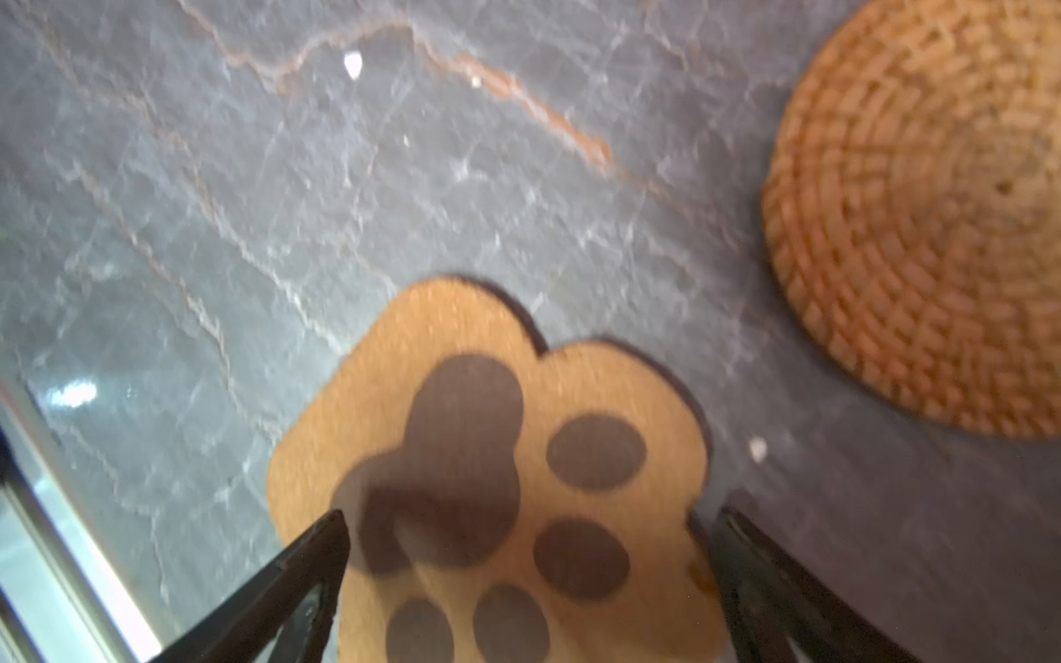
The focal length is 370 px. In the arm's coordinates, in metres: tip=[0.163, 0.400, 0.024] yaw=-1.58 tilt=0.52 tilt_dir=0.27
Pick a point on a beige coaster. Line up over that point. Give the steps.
Beige coaster: at (510, 468)
Where the gripper would land: (523, 522)
Gap right in the picture ≈ -0.003 m
Gap up in the picture ≈ 0.013 m
Picture right, in the arm's axes = (cos(yaw), sin(yaw)) = (cos(-1.58), sin(-1.58)) = (-0.009, -1.000)
Picture up, in the arm's axes = (-sin(yaw), cos(yaw)) = (1.000, -0.009)
Move = gap right × picture right + gap up × picture up = -0.003 × (-0.009, -1.000) + 0.013 × (1.000, -0.009) = (0.013, 0.003) m
Target = tip + move = (0.163, 0.400) + (0.013, 0.003) = (0.176, 0.403) m
Length of the move = √(0.013² + 0.003²) = 0.013 m
Already lined up (within 0.02 m)? 0.013 < 0.02, so yes
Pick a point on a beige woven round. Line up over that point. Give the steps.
Beige woven round: at (912, 194)
Where the gripper would land: (523, 522)
Gap right in the picture ≈ 0.094 m
Gap up in the picture ≈ 0.078 m
Picture right, in the arm's axes = (cos(yaw), sin(yaw)) = (cos(-1.58), sin(-1.58)) = (-0.009, -1.000)
Picture up, in the arm's axes = (-sin(yaw), cos(yaw)) = (1.000, -0.009)
Move = gap right × picture right + gap up × picture up = 0.094 × (-0.009, -1.000) + 0.078 × (1.000, -0.009) = (0.077, -0.095) m
Target = tip + move = (0.163, 0.400) + (0.077, -0.095) = (0.240, 0.305) m
Length of the move = √(0.077² + (-0.095)²) = 0.122 m
Already lined up (within 0.02 m)? 0.122 ≥ 0.02, so no
